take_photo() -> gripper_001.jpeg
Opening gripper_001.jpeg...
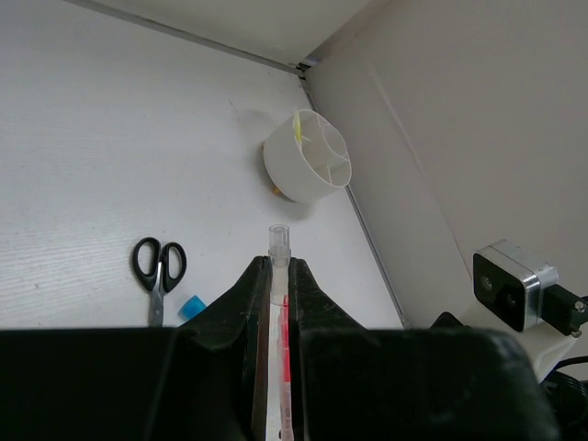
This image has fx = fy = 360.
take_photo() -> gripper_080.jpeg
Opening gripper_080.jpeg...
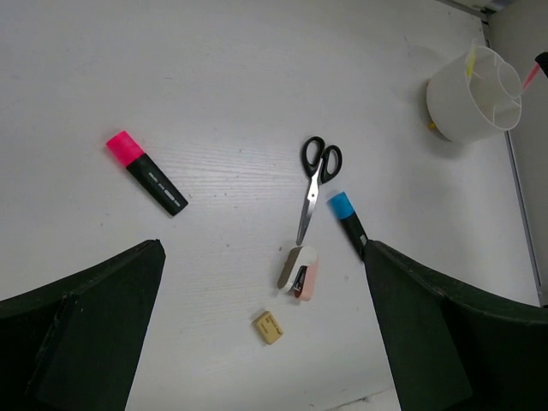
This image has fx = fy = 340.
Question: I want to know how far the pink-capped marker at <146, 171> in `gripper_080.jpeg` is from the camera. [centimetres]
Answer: Measured from the camera, the pink-capped marker at <146, 171> in `gripper_080.jpeg` is 35.9cm away.

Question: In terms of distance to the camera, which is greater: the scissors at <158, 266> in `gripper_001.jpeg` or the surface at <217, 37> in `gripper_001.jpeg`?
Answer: Looking at the scissors at <158, 266> in `gripper_001.jpeg` and the surface at <217, 37> in `gripper_001.jpeg`, the one further back is the surface at <217, 37> in `gripper_001.jpeg`.

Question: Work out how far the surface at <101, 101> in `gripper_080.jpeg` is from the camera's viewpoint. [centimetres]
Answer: The surface at <101, 101> in `gripper_080.jpeg` appears at a camera distance of 36.5cm.

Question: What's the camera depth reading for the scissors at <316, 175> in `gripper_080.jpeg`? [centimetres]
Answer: From where the picture was taken, the scissors at <316, 175> in `gripper_080.jpeg` is about 46.8cm away.

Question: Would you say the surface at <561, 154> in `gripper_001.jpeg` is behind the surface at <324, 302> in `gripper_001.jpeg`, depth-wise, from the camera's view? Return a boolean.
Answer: True

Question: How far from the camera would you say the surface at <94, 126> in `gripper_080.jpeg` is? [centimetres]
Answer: The z-distance from the camera to the surface at <94, 126> in `gripper_080.jpeg` is 35.8cm.

